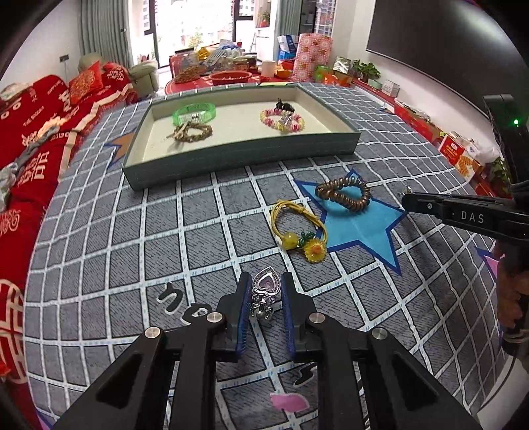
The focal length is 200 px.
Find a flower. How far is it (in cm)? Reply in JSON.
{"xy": [314, 250], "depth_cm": 15.7}
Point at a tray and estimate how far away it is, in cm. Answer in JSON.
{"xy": [241, 141], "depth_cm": 19.2}
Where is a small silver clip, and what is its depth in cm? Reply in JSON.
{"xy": [267, 284], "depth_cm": 13.6}
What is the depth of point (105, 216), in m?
0.173
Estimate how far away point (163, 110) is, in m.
0.295
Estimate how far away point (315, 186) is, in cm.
21.0
